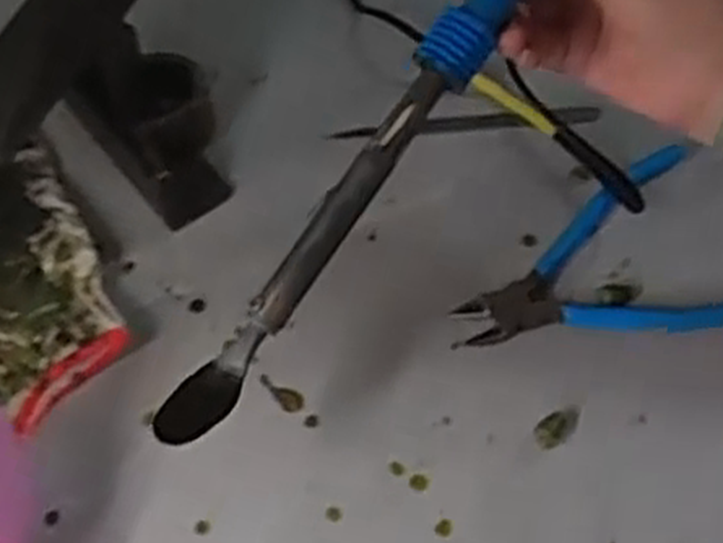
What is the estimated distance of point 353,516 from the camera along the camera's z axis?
0.449 metres

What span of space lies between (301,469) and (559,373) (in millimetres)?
121

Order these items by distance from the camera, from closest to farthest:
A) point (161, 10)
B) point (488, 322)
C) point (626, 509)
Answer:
point (626, 509), point (488, 322), point (161, 10)

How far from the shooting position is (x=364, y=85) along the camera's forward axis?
1.961ft

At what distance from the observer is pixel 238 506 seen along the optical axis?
45.6cm

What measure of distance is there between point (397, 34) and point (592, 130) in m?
0.126

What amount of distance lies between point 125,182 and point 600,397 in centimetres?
27.4

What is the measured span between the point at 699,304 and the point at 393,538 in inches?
6.81

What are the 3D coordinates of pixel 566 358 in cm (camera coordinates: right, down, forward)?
(9.2, 3.9, 47.5)

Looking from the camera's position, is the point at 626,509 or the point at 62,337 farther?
the point at 62,337

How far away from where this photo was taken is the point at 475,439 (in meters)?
0.463

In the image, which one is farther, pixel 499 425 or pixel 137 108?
pixel 137 108

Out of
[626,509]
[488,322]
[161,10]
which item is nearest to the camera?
[626,509]

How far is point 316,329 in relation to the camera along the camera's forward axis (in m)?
0.503

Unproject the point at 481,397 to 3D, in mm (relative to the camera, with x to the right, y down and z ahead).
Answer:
(53, 56, 472)

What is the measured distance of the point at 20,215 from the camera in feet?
1.822

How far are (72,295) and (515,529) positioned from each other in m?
0.237

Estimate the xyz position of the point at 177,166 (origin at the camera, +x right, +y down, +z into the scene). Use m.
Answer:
(-0.095, -0.054, 0.548)

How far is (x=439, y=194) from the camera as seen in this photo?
1.781 ft

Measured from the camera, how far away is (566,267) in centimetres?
49.8

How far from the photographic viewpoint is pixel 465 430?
18.31 inches

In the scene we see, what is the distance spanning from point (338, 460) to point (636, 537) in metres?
0.127

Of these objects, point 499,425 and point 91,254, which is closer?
point 499,425
